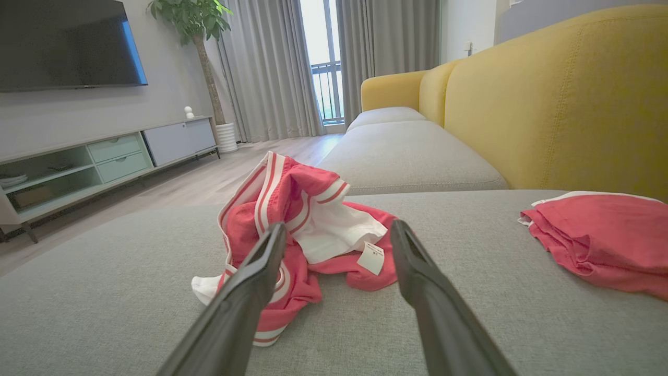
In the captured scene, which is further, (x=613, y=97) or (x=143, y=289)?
(x=613, y=97)

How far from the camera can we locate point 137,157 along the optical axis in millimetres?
2088

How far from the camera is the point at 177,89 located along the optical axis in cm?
293.1

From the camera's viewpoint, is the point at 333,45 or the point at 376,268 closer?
the point at 376,268

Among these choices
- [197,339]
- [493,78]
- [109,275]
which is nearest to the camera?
[197,339]

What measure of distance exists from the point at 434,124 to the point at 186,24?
119.41 inches

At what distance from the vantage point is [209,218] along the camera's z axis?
483mm

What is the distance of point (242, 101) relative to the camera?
3.873 m

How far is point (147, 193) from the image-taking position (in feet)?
6.958

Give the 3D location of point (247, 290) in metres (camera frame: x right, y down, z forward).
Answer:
(-0.025, 0.023, 0.073)

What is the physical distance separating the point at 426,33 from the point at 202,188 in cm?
317.6

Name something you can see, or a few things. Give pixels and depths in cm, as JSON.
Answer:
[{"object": "garment", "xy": [302, 230], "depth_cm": 27.3}]

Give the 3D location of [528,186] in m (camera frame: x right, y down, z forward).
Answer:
(0.468, -0.054, 0.609)

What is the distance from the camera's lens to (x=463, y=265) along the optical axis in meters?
0.279

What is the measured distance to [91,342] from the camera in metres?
0.253

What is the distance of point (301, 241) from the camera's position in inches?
10.66

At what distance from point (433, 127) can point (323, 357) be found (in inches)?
50.53

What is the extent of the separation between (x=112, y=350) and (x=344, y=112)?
12.534ft
